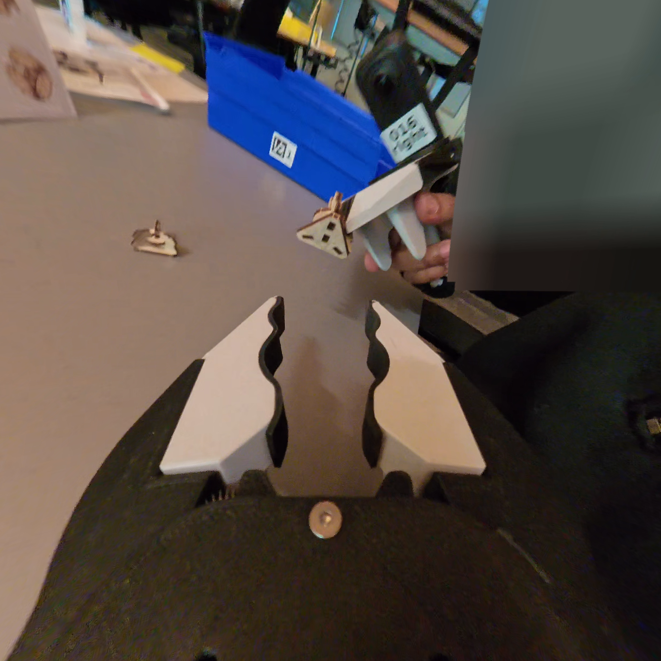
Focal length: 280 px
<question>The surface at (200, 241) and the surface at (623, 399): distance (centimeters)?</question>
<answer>34.3</answer>
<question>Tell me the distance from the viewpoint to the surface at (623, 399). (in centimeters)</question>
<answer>17.5</answer>
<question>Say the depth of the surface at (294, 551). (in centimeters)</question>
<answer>4.6</answer>
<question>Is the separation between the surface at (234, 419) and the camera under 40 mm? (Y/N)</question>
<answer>N</answer>
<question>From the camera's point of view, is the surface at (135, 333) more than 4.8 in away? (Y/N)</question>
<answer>Y</answer>
